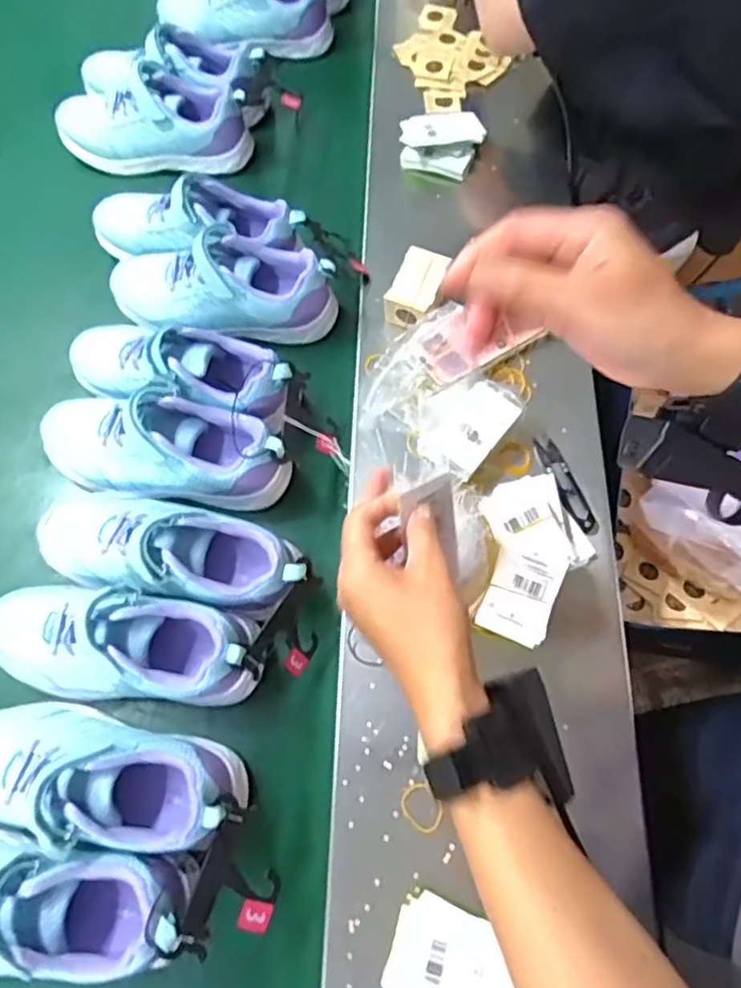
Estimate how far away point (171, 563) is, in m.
0.501
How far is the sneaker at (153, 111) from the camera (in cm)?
77.1
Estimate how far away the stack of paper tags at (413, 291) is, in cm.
63.8
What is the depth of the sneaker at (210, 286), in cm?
65.8
